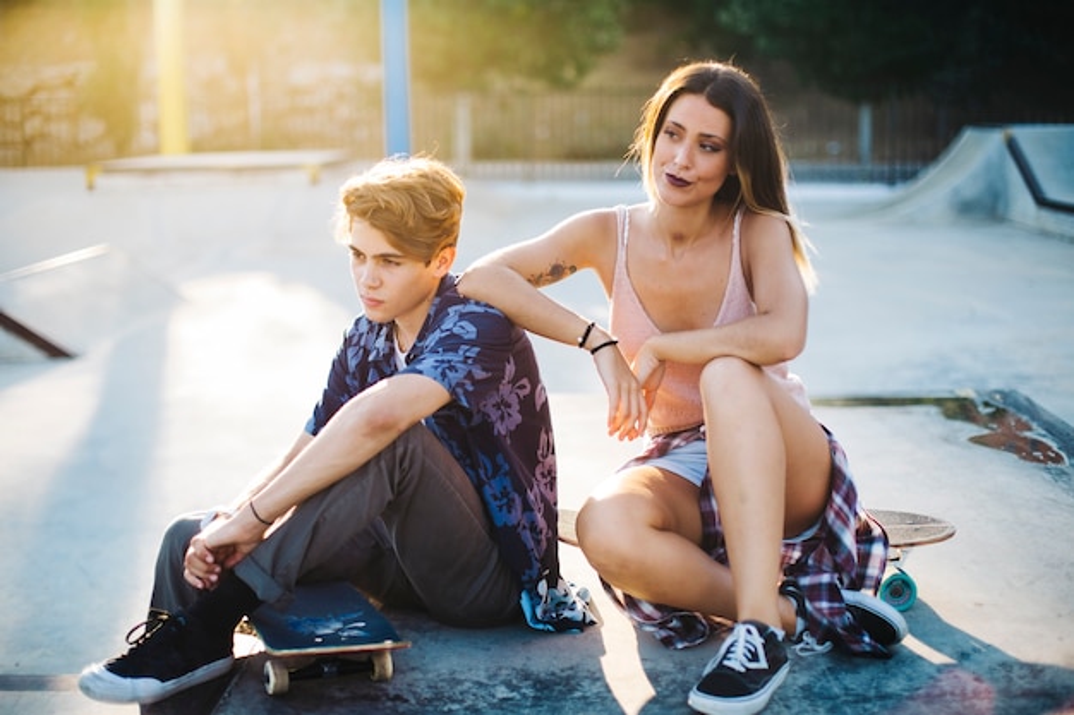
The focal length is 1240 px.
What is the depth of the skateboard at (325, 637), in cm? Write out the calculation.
Opposite edges: (265, 662), (408, 644)
True span ~ 29.2 cm
Span in the image = sqrt((408 - 265)**2 + (662 - 644)**2) = 144 px
Depth = focal length * true span / span in the image = 1240 * 29.2 / 144 = 251.4 cm
